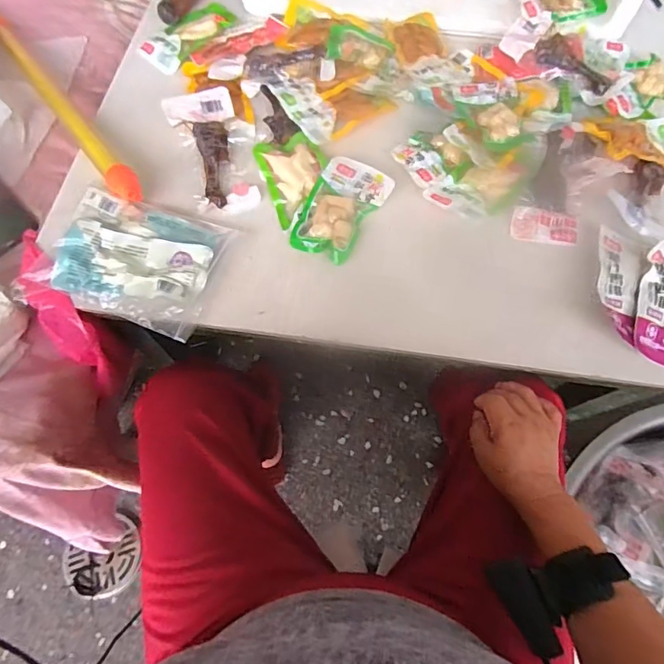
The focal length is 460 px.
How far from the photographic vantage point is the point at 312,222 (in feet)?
1.67

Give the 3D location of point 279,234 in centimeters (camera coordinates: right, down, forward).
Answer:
(-5.9, -11.2, 51.8)

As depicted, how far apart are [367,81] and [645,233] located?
14.87 inches

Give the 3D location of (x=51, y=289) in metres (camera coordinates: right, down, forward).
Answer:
(-0.298, -0.046, 0.492)

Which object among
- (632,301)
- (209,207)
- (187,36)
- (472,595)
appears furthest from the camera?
(187,36)

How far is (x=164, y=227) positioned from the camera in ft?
1.64

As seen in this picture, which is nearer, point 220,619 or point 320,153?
point 220,619

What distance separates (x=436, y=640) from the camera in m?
0.27

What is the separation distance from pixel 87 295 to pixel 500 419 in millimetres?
431

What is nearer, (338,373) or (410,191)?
(410,191)

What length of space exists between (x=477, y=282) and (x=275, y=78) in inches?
14.33

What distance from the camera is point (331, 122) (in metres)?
0.56

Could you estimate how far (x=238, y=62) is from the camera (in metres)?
0.60

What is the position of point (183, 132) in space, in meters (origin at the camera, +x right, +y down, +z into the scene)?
(-0.180, -0.243, 0.551)

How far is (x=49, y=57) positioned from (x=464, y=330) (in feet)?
2.26

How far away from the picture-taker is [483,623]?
0.40 metres

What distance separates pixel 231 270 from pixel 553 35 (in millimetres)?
516

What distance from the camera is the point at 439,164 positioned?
0.54 m

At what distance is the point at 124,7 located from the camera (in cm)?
72.4

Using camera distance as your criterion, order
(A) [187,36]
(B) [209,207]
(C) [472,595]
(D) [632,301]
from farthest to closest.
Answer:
(A) [187,36], (B) [209,207], (D) [632,301], (C) [472,595]

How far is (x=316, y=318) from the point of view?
0.50 meters

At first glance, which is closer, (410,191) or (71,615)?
(410,191)

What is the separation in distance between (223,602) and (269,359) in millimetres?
573
